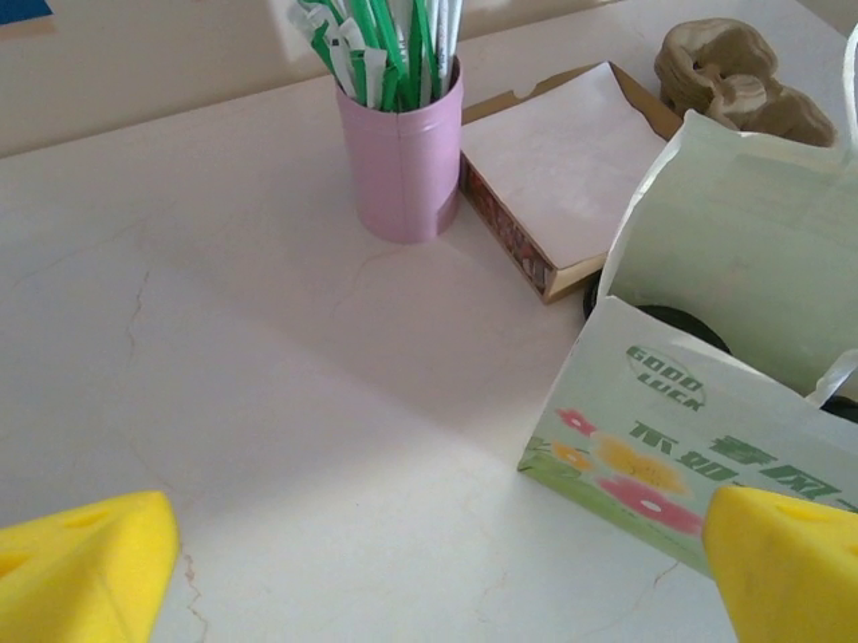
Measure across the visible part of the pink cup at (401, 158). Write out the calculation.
Real span ≈ 9.5 cm
Edge pixels: (352, 167), (459, 148)
Span in the image = √((459 − 352)² + (167 − 148)²) = 109 px
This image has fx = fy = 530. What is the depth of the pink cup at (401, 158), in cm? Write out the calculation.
Depth = focal length × real span / span in the image = 530 × 9.5 / 109 = 46.2 cm
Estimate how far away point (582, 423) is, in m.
0.273
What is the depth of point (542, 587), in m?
0.369
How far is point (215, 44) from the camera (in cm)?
58.2
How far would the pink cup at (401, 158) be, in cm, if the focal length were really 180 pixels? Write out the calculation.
Depth = focal length × real span / span in the image = 180 × 9.5 / 109 = 15.7 cm
